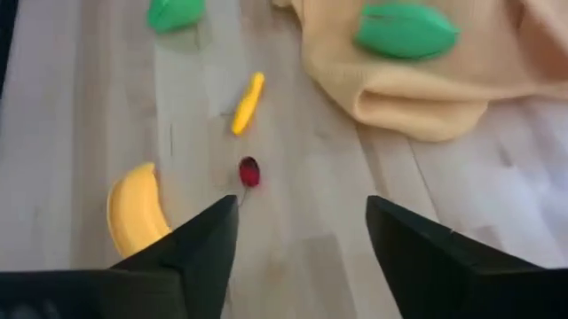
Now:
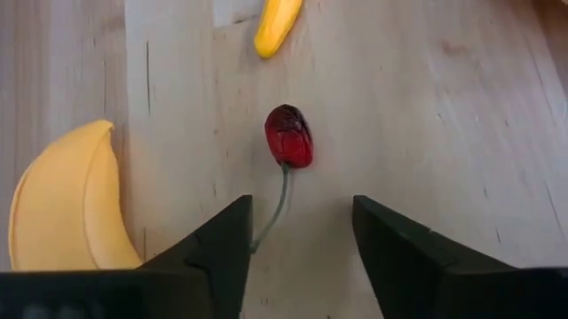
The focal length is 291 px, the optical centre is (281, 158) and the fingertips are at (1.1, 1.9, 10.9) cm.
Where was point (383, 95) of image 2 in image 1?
[292, 154]
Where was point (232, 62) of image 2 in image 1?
[218, 136]
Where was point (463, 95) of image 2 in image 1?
[327, 155]
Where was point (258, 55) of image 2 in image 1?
[233, 134]
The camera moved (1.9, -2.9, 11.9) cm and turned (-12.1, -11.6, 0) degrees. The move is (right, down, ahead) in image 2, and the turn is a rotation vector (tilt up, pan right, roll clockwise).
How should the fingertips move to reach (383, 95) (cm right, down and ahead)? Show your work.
Match in image 1: (292, 154)
Lens distortion: small
Corrected for the turn = (292, 154) rotated by (12.1, 11.6, 0) degrees = (354, 90)
Disparity in x = 354 - 383 = -29 px
Pixels from centre = 354 - 281 = 73 px
Depth = (focal length * move right - pixels from centre * move ahead) / disparity = (291 * 1.9 - 73 * 11.9) / (-29) = (552.9 - 868.7) / (-29) = -315.8 / (-29) = 10.9 cm
Right of the camera = (x - centre x) * depth / focal length = (383 - 281) * 10.9 / 291 = 3.8 cm
Down from the camera = (y - centre y) * depth / focal length = (95 - 158) * 10.9 / 291 = -2.4 cm
From the fingertips = (right, down, depth) - fingertips = (3.8, -2.4, 10.9) - (1.1, 1.9, 10.9) = (2.7, -4.3, 0.0) cm
Would closing now pinch that exact spot? no
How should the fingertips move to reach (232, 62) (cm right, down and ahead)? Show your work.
Match in image 1: (218, 136)
Lens distortion: small
Corrected for the turn = (218, 136) rotated by (12.1, 11.6, 0) degrees = (277, 73)
Disparity in x = 277 - 232 = 45 px
Pixels from centre = 277 - 281 = -4 px
Depth = (focal length * move right - pixels from centre * move ahead) / disparity = (291 * 1.9 - (-4) * 11.9) / 45 = (552.9 - (-47.6)) / 45 = 600.5 / 45 = 13.3 cm
Right of the camera = (x - centre x) * depth / focal length = (232 - 281) * 13.3 / 291 = -2.2 cm
Down from the camera = (y - centre y) * depth / focal length = (62 - 158) * 13.3 / 291 = -4.4 cm
From the fingertips = (right, down, depth) - fingertips = (-2.2, -4.4, 13.3) - (1.1, 1.9, 10.9) = (-3.3, -6.3, 2.4) cm
Would closing now pinch that exact spot? no
